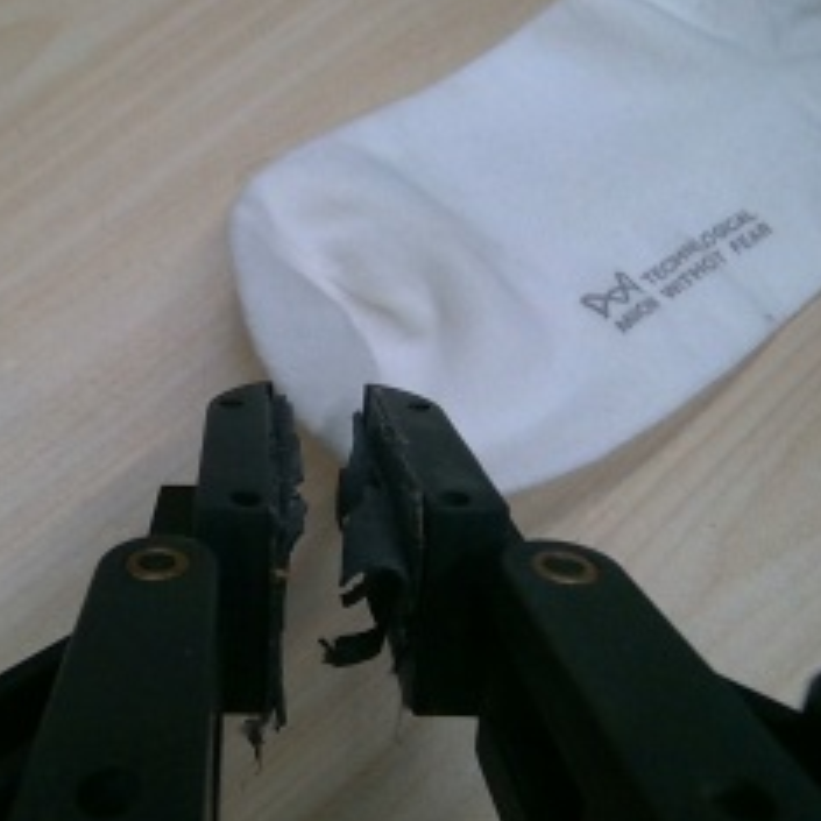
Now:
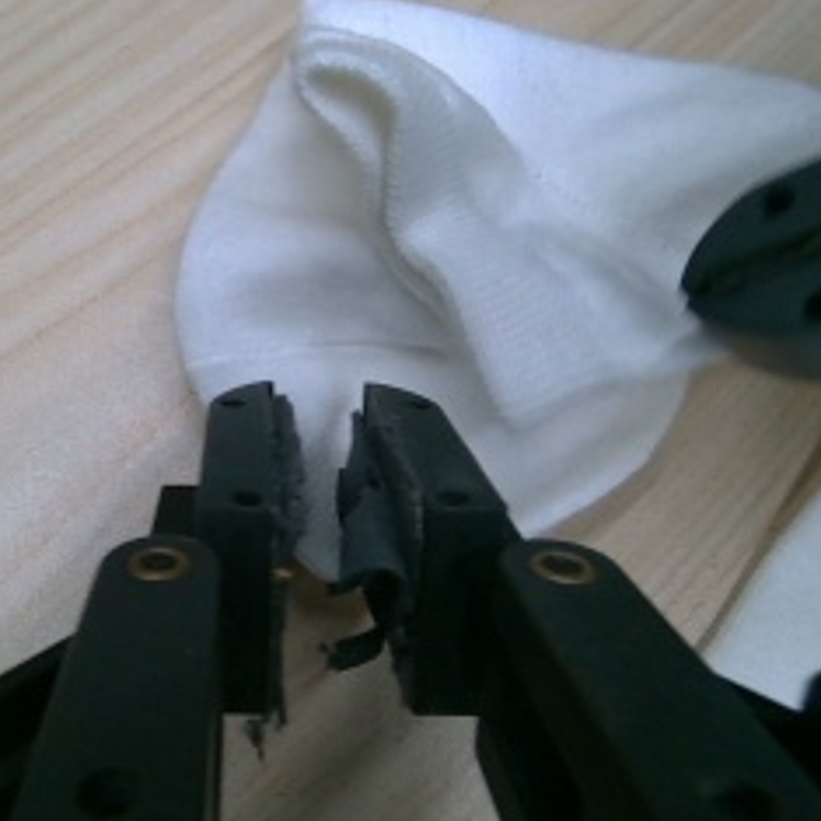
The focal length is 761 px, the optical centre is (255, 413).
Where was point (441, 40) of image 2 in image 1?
out of view
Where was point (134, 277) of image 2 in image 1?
out of view
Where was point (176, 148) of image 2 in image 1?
out of view
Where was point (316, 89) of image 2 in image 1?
out of view
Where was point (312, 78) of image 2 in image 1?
out of view
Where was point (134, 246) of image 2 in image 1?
out of view
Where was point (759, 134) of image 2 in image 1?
out of view
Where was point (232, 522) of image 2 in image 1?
on the gripper
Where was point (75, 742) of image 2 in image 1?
on the gripper
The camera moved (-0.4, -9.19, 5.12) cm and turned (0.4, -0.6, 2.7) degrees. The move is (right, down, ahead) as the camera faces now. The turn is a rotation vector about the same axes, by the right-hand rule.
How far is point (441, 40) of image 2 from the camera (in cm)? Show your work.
In image 1: out of view, so can't triangulate
Estimated depth ≈ 12.9 cm
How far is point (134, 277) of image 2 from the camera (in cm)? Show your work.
In image 1: out of view, so can't triangulate
Estimated depth ≈ 13.1 cm
